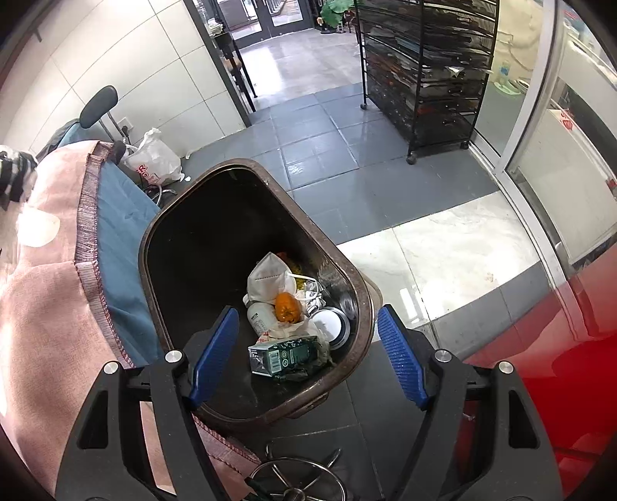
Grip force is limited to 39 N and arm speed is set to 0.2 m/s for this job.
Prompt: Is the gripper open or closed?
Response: Open.

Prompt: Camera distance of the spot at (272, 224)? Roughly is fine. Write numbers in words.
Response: forty centimetres

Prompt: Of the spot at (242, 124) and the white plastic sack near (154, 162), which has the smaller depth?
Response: the white plastic sack near (154, 162)

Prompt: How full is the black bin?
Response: It is only partly full, with some trash at the bottom.

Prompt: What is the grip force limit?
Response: The grip force limit is 39 N.

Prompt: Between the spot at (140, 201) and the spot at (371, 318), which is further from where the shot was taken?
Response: the spot at (140, 201)

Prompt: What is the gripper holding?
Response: Nothing.

